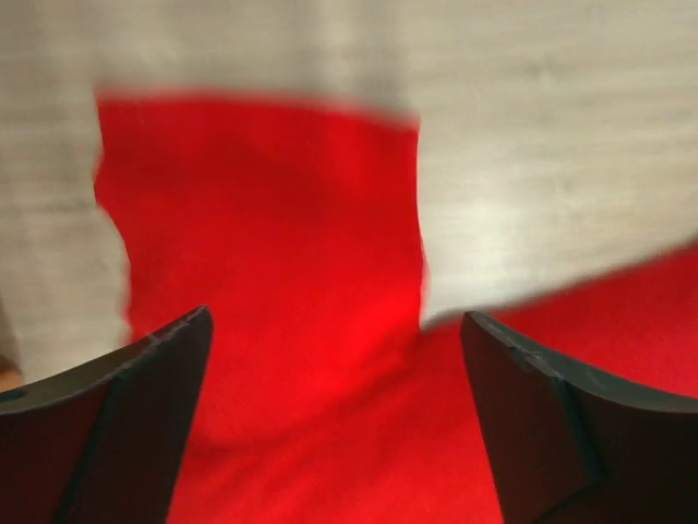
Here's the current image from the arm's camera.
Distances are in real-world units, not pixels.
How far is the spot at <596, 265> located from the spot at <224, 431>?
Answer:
around 259 millimetres
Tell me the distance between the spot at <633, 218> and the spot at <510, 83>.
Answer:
around 115 millimetres
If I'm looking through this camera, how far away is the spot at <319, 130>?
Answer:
around 229 millimetres
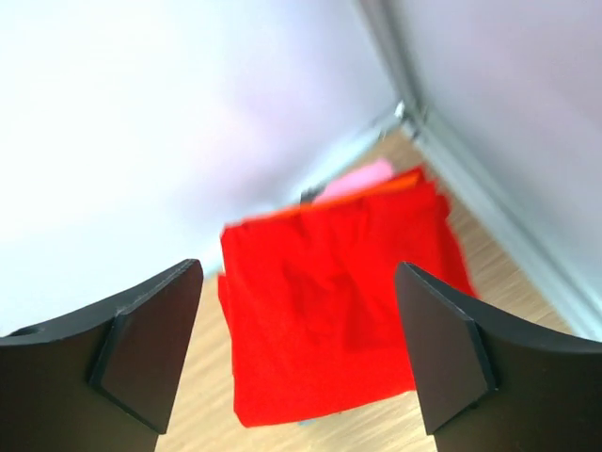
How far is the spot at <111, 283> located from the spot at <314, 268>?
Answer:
around 307 millimetres
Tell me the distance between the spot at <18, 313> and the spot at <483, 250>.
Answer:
around 575 millimetres
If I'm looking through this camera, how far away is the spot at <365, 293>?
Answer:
around 364 millimetres
